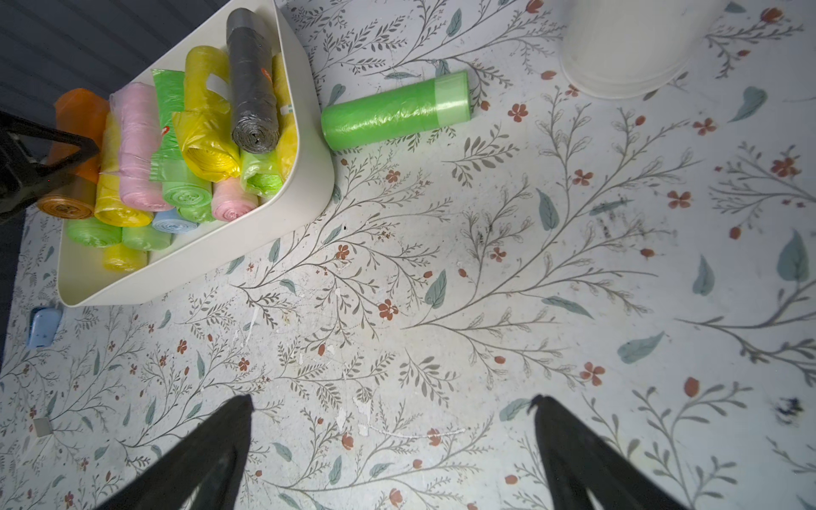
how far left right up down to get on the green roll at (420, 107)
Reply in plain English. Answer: You'd go 21 mm right and 80 mm up.
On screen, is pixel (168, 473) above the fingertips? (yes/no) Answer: No.
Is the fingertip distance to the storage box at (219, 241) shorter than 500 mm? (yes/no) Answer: yes
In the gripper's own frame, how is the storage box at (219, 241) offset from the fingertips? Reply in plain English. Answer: It's 171 mm left, 28 mm down and 186 mm forward.
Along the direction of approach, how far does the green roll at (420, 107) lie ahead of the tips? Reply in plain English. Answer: 223 mm forward.
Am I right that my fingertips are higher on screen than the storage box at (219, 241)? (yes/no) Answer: No.
